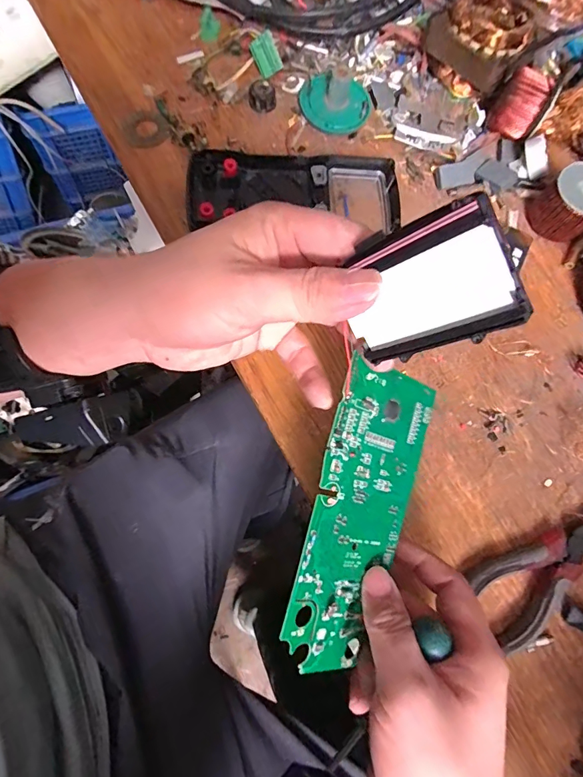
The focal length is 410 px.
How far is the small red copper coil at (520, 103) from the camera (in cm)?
38.5
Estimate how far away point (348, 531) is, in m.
0.22
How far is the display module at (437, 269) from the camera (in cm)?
15.9
